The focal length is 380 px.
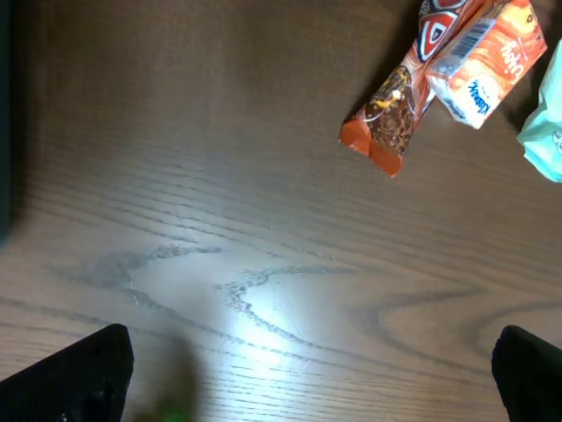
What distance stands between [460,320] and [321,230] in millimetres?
152

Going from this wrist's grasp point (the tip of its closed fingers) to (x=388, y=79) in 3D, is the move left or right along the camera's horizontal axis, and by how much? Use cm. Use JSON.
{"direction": "right", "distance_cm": 6.3}

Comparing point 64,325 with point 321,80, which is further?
point 64,325

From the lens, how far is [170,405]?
1.052 ft

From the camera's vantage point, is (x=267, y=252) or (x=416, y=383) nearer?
(x=267, y=252)

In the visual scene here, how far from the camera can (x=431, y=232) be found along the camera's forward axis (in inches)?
11.72

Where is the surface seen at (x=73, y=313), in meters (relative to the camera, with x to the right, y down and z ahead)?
(-0.155, 0.077, 0.296)

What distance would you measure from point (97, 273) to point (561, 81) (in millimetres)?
354

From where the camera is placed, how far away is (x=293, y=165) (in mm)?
278

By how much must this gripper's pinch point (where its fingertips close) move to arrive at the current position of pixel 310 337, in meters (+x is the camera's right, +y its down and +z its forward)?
(0.019, 0.070, 0.219)

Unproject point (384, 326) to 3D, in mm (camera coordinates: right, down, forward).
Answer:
(88, 98, 316)

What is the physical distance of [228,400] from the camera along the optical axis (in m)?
0.323

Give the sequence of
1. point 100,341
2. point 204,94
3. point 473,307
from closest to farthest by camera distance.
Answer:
point 100,341
point 204,94
point 473,307

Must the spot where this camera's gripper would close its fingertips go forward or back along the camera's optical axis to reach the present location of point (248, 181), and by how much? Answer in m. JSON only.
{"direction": "forward", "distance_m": 0.184}

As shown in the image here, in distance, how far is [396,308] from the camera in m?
0.312

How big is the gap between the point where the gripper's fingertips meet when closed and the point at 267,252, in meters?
0.199

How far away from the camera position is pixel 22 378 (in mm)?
70

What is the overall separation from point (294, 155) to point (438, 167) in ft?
0.367

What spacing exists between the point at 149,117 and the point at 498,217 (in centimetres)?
27.8

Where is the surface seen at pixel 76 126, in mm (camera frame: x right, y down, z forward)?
(-135, -57, 263)

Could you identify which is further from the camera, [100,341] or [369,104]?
[369,104]

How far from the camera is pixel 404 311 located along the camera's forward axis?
1.028 ft

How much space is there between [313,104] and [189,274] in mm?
156

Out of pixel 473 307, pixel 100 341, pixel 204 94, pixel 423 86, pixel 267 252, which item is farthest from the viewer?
pixel 473 307

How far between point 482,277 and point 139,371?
0.293 m

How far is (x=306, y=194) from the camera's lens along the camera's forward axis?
284mm

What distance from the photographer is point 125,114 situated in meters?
0.263
